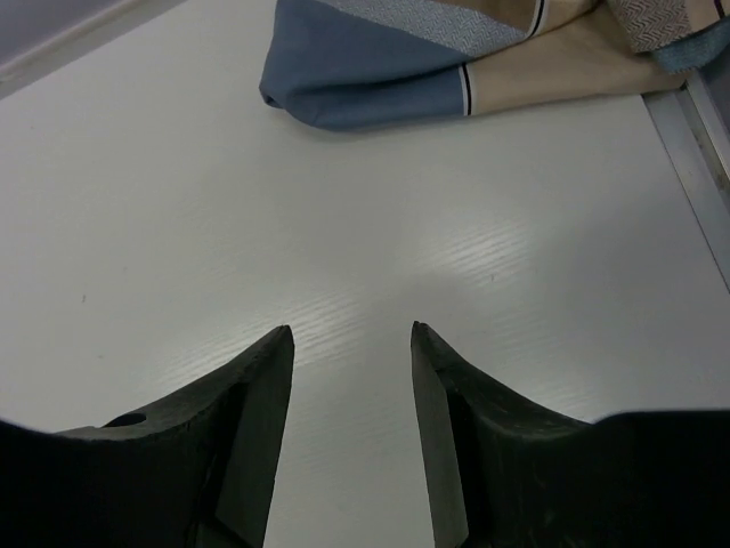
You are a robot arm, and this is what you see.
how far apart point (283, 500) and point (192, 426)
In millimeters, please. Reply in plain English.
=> Roughly 296 millimetres.
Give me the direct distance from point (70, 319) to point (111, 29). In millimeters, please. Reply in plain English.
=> About 243 millimetres apart.
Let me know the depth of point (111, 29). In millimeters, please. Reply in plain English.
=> Approximately 373 millimetres.
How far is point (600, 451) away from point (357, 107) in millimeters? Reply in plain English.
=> 310 millimetres
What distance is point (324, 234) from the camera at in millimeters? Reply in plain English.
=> Roughly 337 millimetres from the viewpoint.
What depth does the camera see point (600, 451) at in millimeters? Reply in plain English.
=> I'd say 37 millimetres.
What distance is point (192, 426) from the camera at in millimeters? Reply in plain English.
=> Its depth is about 71 millimetres.
